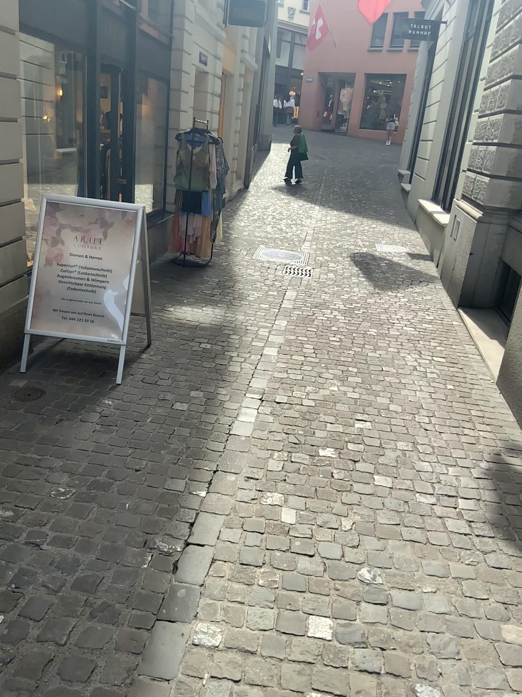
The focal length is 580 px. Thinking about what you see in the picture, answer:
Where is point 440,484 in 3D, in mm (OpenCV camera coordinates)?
(911, 725, 2918)

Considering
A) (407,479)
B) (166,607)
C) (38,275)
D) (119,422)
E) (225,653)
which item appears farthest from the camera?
(38,275)

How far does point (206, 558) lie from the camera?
2.25 m

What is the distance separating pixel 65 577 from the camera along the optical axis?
2059 millimetres

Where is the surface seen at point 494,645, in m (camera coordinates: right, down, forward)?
(0.80, 1.03, 1.97)

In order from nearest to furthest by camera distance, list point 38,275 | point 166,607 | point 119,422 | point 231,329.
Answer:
1. point 166,607
2. point 119,422
3. point 38,275
4. point 231,329

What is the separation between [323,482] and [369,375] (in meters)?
1.54

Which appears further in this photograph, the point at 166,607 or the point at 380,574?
the point at 380,574

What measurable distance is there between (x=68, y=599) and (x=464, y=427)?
257 centimetres

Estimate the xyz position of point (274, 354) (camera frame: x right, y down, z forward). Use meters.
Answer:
(0.11, 0.10, 4.41)

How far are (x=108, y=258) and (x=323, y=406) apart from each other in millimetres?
1684

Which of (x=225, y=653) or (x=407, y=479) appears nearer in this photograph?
(x=225, y=653)

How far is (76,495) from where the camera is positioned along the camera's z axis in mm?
2521

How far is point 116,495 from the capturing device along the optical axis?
256 cm

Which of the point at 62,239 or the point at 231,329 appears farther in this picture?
the point at 231,329

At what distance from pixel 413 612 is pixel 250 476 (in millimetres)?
1019

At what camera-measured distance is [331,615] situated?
6.63 feet

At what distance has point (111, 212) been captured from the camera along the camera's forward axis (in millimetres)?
3795

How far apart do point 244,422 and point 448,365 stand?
2.14 metres

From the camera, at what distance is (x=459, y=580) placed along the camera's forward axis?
226 cm

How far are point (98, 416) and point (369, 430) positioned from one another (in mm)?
1576

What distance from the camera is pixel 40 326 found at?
3.70m

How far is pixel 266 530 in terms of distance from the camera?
244 centimetres
